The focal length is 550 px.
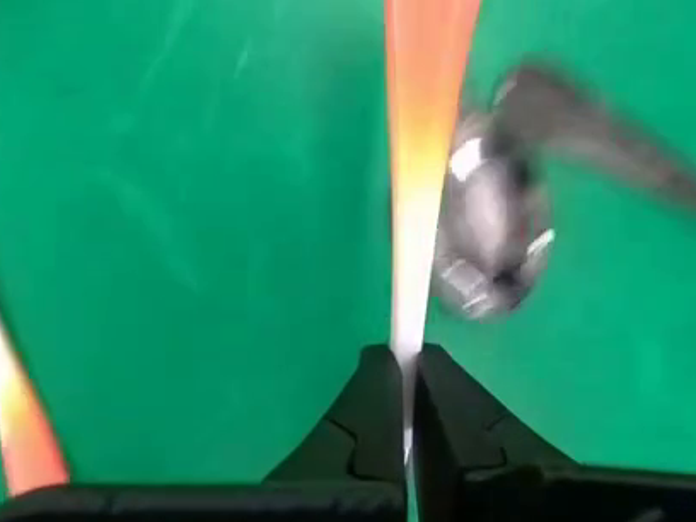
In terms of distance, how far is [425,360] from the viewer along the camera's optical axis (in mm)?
96

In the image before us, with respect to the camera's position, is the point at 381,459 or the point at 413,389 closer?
the point at 381,459

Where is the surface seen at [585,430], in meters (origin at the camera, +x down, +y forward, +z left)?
(0.052, 0.168, -0.072)

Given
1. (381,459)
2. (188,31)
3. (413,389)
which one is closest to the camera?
(381,459)

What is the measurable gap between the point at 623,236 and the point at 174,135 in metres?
0.13

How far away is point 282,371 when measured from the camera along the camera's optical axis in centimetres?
16.0

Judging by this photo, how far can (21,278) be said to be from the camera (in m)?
0.15

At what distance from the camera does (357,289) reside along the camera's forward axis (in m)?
0.16

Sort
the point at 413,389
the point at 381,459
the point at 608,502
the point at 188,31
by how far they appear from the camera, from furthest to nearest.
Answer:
the point at 188,31 → the point at 413,389 → the point at 381,459 → the point at 608,502

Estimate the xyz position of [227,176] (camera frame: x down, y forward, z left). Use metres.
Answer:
(-0.024, 0.155, 0.034)

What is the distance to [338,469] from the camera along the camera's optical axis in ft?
0.20

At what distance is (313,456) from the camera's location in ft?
0.21

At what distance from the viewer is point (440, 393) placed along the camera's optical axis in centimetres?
8.2

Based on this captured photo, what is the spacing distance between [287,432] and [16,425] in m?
0.08

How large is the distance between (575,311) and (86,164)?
147 millimetres

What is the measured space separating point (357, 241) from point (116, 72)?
0.265 feet

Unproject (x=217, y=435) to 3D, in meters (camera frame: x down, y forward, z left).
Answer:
(0.052, 0.161, 0.039)

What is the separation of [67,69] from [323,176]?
0.08 m

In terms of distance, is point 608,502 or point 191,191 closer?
point 608,502

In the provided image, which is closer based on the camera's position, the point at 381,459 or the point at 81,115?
the point at 381,459

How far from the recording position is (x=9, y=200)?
152mm

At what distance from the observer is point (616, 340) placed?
16.6cm

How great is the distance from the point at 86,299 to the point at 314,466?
0.388 ft
